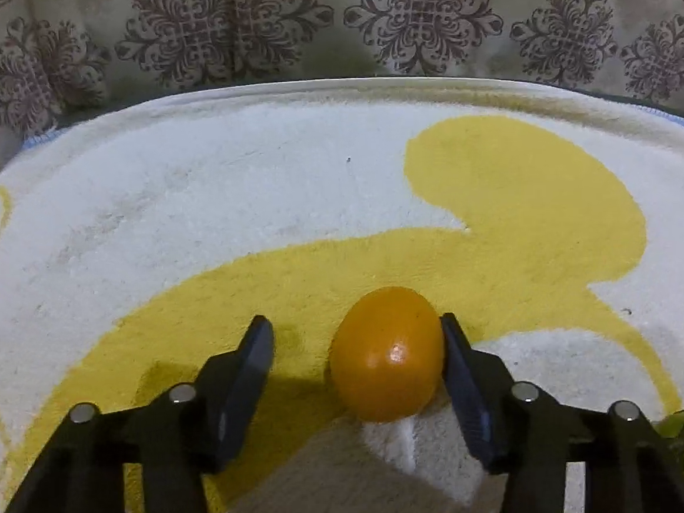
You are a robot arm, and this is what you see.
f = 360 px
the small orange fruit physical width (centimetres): 3.4
